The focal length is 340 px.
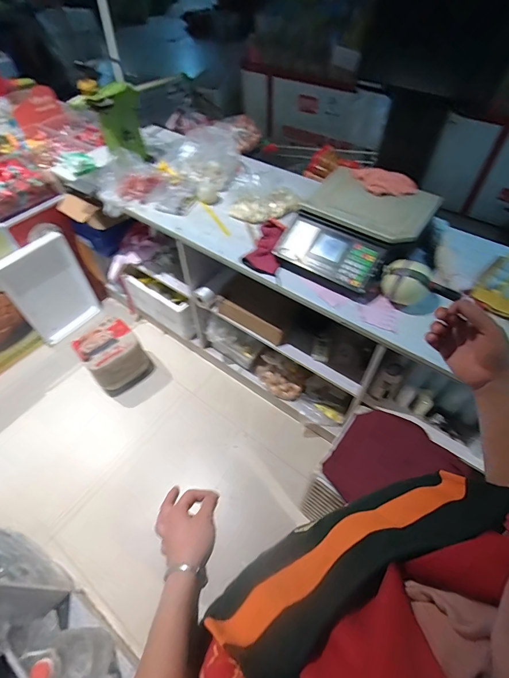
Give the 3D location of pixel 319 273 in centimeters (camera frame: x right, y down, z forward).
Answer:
(19.5, -19.7, 102.5)

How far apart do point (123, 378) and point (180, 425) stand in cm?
39.5

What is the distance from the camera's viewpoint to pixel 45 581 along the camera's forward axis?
1.112 metres

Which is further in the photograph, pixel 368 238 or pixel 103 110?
pixel 103 110

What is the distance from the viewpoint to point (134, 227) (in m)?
1.623

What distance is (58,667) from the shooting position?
816mm

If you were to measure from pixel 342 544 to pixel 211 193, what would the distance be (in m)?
1.324

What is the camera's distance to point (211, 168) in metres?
1.385

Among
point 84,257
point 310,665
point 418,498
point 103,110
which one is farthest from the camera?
point 84,257

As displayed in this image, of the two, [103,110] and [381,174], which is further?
[103,110]

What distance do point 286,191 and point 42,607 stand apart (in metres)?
1.581

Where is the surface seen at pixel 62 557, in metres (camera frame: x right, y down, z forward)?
(-0.712, 0.810, 1.269)

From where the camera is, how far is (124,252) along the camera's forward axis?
5.426 ft

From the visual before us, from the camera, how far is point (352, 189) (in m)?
1.096

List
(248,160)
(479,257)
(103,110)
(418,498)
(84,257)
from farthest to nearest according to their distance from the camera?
(84,257)
(248,160)
(103,110)
(479,257)
(418,498)

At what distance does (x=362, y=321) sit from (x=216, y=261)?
1.852 feet

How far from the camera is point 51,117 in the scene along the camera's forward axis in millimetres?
1860

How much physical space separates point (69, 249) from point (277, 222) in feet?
3.855

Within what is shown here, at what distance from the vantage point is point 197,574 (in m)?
0.403

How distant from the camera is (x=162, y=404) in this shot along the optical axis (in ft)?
5.545

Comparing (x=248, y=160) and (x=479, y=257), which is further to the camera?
(x=248, y=160)

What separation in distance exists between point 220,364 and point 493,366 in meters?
1.380

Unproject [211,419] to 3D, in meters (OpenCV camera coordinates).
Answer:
(-0.208, 0.383, 1.638)
